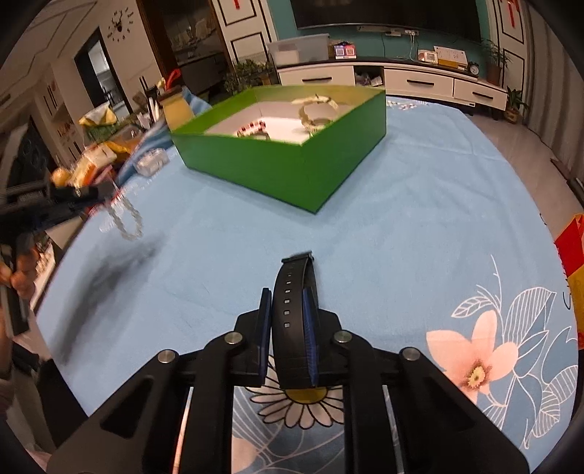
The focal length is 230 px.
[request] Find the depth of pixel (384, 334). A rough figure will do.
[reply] Relative to the camera, pixel (384, 334) sits at a depth of 13 cm.
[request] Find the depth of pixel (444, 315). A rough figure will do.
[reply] Relative to the camera, pixel (444, 315) sits at a depth of 12 cm.
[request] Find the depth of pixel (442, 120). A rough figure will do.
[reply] Relative to the camera, pixel (442, 120) sits at a depth of 31 cm.
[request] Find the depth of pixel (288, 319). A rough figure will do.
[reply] Relative to the camera, pixel (288, 319) sits at a depth of 11 cm.
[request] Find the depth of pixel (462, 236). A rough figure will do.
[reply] Relative to the camera, pixel (462, 236) sits at a depth of 16 cm.
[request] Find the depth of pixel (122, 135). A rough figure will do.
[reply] Relative to the camera, pixel (122, 135) sits at a depth of 46 cm.
